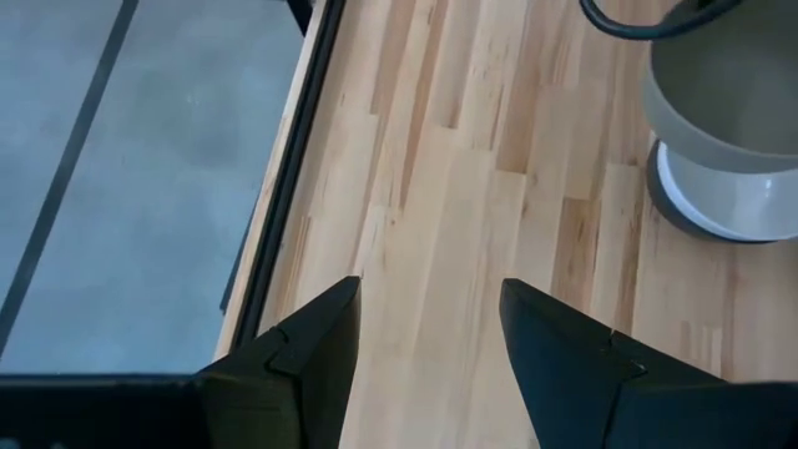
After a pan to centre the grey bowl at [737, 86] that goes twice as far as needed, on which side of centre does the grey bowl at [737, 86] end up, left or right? Left.
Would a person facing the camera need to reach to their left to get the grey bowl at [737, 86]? Yes.
